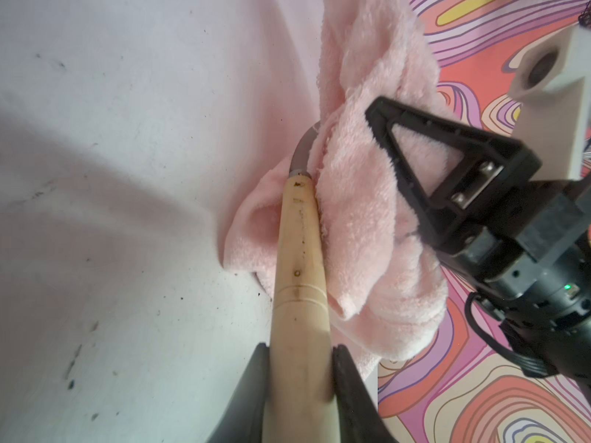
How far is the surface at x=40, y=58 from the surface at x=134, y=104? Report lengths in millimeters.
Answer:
roughly 30 millimeters
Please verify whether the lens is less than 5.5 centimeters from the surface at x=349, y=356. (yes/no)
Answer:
no
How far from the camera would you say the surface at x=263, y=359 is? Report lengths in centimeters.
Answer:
roughly 8.4 centimeters
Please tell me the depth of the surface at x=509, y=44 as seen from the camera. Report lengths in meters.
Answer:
roughly 0.488 meters
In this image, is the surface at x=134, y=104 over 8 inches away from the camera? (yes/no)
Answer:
no
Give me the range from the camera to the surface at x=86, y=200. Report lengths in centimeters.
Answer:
roughly 9.1 centimeters
